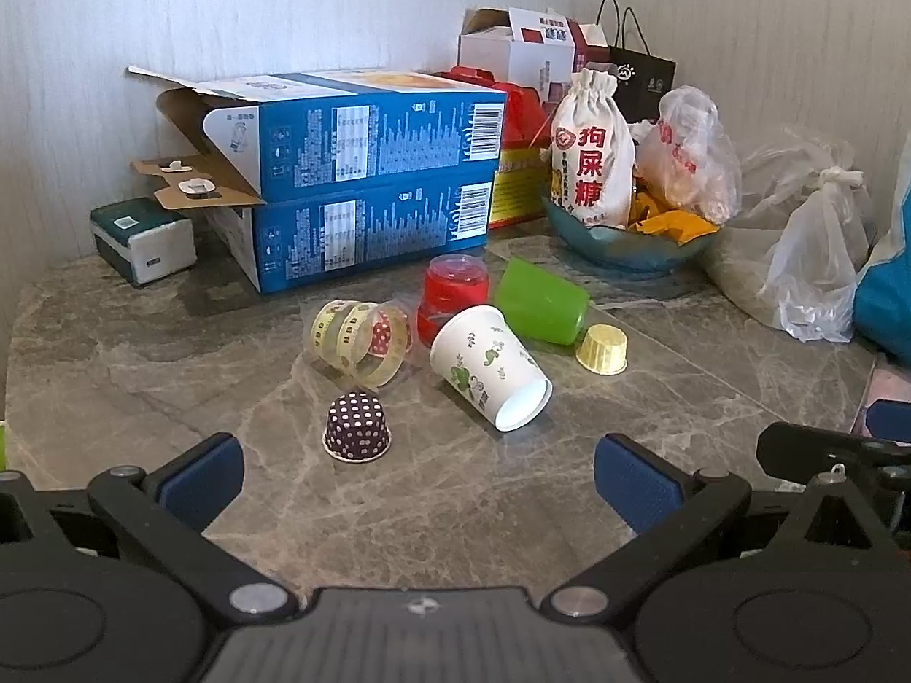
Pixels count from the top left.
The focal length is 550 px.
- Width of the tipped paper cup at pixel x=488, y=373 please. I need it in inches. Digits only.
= 2.2
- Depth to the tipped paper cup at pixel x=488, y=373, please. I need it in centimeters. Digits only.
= 37.7
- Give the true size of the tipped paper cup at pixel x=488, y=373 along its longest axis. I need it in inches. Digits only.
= 3.8
